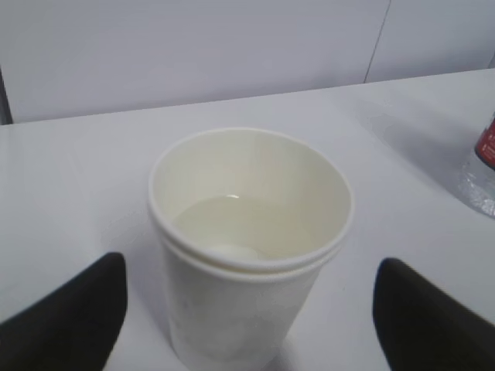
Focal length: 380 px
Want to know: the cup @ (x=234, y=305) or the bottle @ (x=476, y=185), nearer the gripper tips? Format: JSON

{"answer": "cup"}

